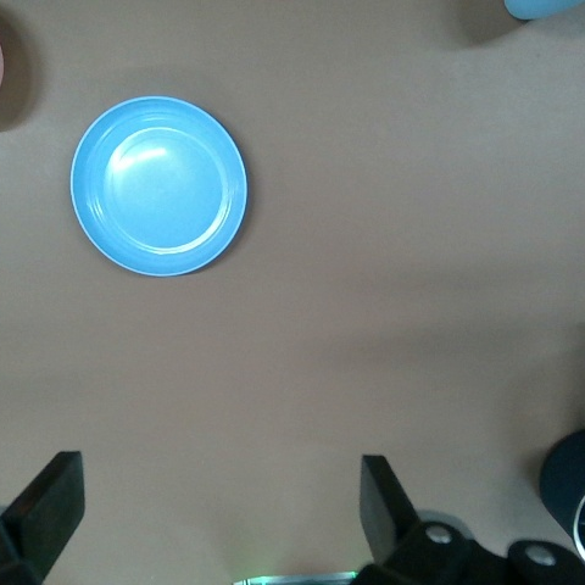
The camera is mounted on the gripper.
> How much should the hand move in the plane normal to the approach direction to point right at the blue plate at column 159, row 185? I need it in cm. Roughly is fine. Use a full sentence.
The horizontal and vertical correction to target the blue plate is 10cm to the left and 14cm up.
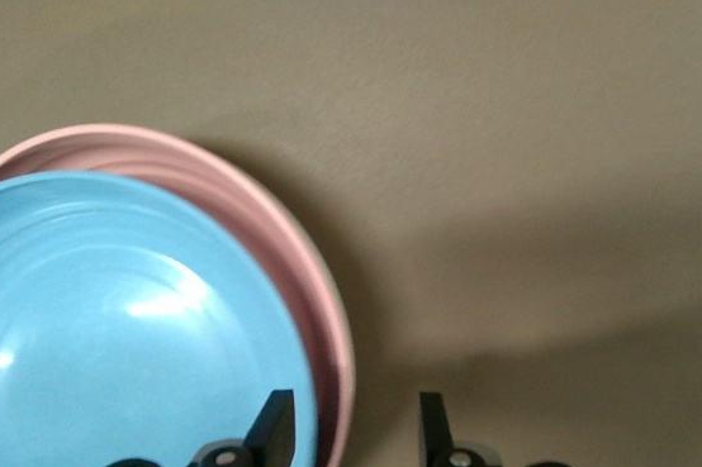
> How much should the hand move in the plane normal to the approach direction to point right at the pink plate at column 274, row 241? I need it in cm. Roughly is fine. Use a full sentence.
The horizontal and vertical correction to target the pink plate at column 274, row 241 is 4cm to the left and 6cm up.
